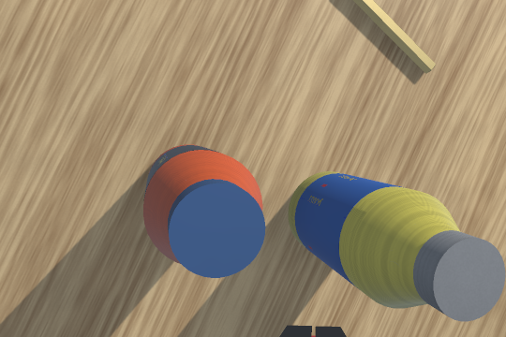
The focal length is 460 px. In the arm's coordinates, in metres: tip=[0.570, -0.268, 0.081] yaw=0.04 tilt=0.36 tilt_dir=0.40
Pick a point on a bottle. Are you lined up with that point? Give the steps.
Bottle: pixel (204, 211)
Going straight down, the gripper lands at: (229, 224)
Error right in the picture ≈ -0.029 m
Error up in the picture ≈ 0.031 m
Picture right, in the arm's axes = (cos(yaw), sin(yaw)) = (cos(0.04), sin(0.04)) = (0.999, 0.040)
Picture up, in the arm's axes = (-sin(yaw), cos(yaw)) = (-0.040, 0.999)
Move = error right * picture right + error up * picture up = -0.029 * (0.999, 0.040) + 0.031 * (-0.040, 0.999) = (-0.030, 0.030) m
Goal = tip + move = (0.570, -0.268) + (-0.030, 0.030) = (0.540, -0.238) m
Distance to move = sqrt((-0.030)^2 + 0.030^2) = 0.042 m
Lined up (within 0.02 m)? 0.042 >= 0.02, so no
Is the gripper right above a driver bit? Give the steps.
Driver bit: pixel (396, 35)
Going straight down, the gripper lands at: (229, 224)
Error right in the picture ≈ 0.104 m
Error up in the picture ≈ 0.118 m
Picture right, in the arm's axes = (cos(yaw), sin(yaw)) = (cos(0.04), sin(0.04)) = (0.999, 0.040)
Picture up, in the arm's axes = (-sin(yaw), cos(yaw)) = (-0.040, 0.999)
Move = error right * picture right + error up * picture up = 0.104 * (0.999, 0.040) + 0.118 * (-0.040, 0.999) = (0.099, 0.122) m
Goal = tip + move = (0.570, -0.268) + (0.099, 0.122) = (0.669, -0.146) m
Distance to move = sqrt(0.099^2 + 0.122^2) = 0.157 m
Lined up (within 0.02 m)? 0.157 >= 0.02, so no
